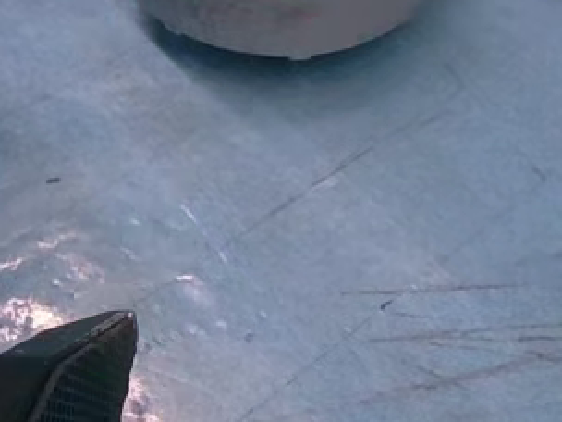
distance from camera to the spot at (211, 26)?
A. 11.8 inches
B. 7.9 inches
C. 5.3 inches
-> B
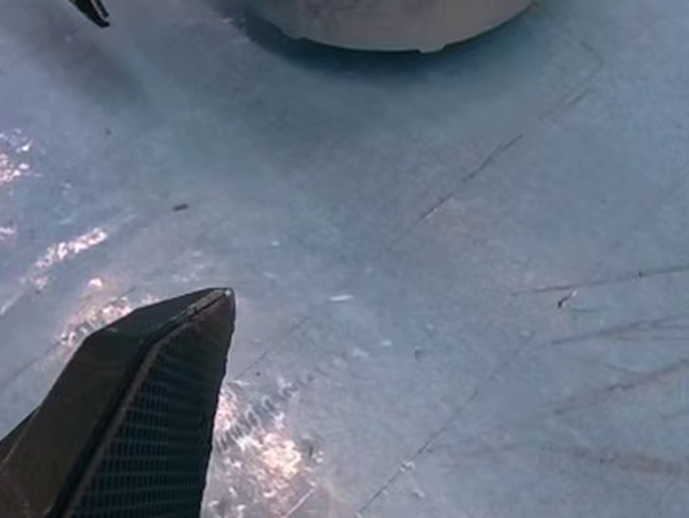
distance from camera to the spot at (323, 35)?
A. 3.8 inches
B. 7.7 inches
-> B
